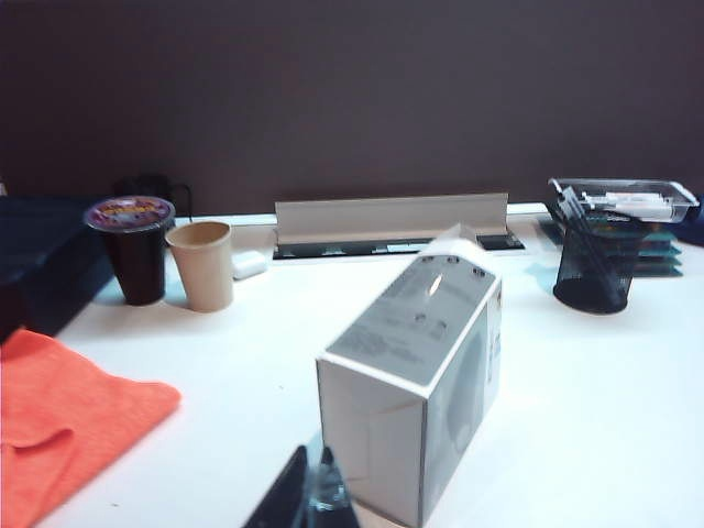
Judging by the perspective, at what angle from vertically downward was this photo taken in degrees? 63
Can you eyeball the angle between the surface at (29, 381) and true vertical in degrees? 80
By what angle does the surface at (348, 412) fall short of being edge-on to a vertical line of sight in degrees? 1
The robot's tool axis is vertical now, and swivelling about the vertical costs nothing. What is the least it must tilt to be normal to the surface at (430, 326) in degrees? 7
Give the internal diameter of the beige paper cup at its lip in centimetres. 6.3
